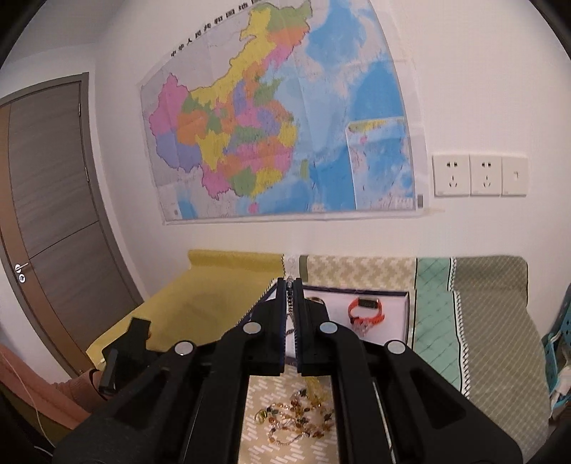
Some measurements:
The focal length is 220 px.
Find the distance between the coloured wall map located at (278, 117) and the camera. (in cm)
46.4
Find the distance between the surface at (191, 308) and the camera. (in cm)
50.5
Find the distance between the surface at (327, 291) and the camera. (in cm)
44.9
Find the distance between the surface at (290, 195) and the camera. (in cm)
53.6
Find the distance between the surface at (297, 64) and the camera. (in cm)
39.0
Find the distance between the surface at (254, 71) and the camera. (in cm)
43.7
